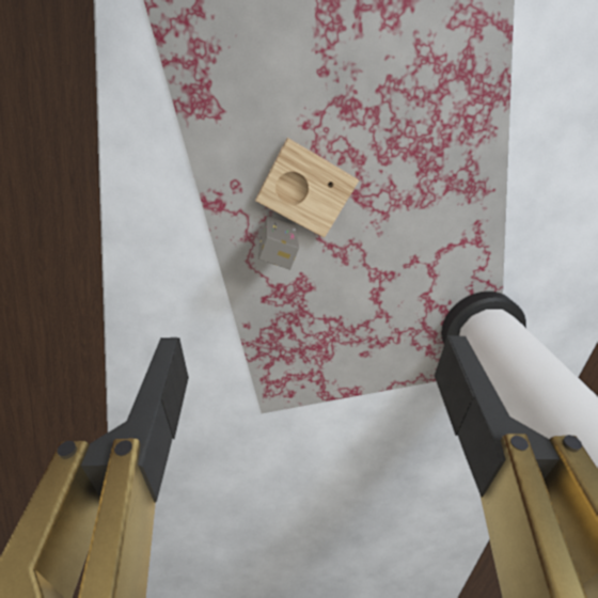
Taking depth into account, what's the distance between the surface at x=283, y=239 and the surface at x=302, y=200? 5.8cm
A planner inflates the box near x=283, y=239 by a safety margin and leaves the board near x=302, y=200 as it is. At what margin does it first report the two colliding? 0.6cm
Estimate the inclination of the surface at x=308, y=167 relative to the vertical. 90 deg
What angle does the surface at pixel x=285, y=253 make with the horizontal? 0 deg
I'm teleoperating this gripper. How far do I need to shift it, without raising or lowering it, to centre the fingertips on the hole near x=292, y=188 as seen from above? 1.3cm
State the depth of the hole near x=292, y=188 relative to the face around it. 1.1cm
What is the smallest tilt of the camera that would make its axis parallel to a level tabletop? 64 deg
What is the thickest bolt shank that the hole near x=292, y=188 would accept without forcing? 3.1cm
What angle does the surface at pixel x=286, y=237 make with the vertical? 0 deg
